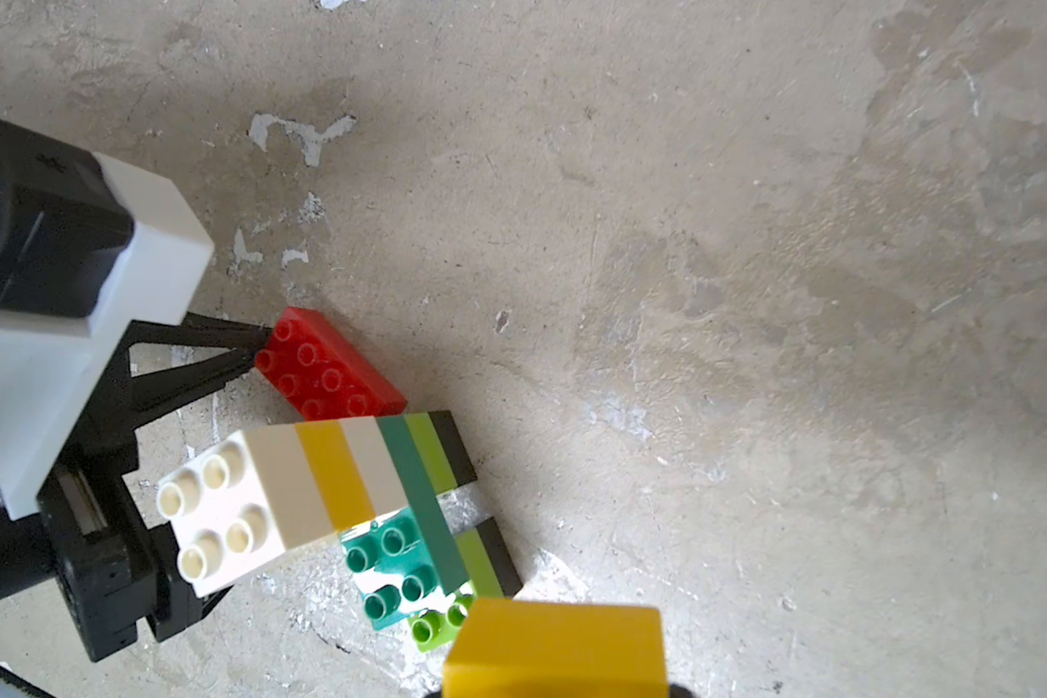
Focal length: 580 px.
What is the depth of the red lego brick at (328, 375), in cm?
25.2
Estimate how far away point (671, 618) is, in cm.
22.9
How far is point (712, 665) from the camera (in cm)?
22.5
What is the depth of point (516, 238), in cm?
24.6
